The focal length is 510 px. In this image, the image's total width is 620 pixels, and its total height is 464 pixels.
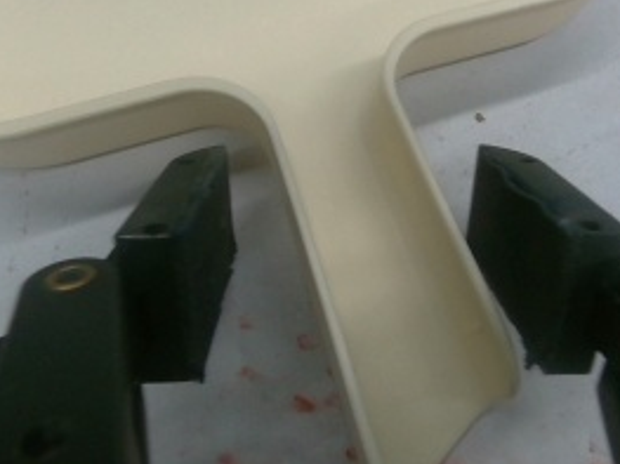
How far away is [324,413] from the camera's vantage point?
0.314 ft

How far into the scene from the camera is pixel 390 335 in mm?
100

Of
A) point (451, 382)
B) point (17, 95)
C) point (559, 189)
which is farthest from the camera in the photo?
point (17, 95)

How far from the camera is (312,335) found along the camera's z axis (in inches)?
3.94

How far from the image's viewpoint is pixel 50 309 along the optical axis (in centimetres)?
6.3

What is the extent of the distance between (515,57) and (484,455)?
8.9cm

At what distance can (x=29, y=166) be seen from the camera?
0.356 ft

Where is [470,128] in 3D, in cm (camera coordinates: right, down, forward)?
(3.6, -2.4, 11.5)

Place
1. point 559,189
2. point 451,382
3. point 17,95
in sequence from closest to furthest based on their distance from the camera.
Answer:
point 559,189 < point 451,382 < point 17,95

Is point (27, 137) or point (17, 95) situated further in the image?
point (17, 95)

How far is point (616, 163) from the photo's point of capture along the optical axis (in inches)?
4.42

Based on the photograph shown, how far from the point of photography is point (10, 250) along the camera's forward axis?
107 mm

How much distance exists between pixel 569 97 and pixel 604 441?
0.246 feet

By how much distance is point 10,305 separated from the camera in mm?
103

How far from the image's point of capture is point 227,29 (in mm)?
123

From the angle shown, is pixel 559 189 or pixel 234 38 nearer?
pixel 559 189

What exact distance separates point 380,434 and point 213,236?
1.88 inches

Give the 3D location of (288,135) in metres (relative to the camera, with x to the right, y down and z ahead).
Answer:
(-0.005, -0.021, 0.114)

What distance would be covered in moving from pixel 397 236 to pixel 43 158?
2.93 inches

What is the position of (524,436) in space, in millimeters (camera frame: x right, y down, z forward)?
(40, 38, 95)

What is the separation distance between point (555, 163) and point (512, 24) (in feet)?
0.106

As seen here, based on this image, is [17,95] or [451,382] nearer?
[451,382]

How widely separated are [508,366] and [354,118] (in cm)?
6.1
